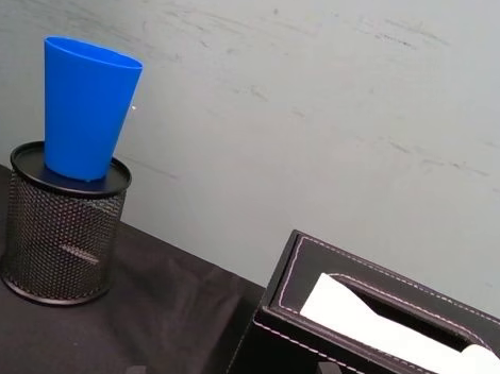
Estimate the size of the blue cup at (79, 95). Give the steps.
Physical size ≈ 9.3 cm
Opposite edges: (54, 171), (96, 46)
Apparent size = √((96 − 54)² + (171 − 46)²) = 132 px
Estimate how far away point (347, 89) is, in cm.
60.5
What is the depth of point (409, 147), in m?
0.609
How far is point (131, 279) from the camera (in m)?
0.369
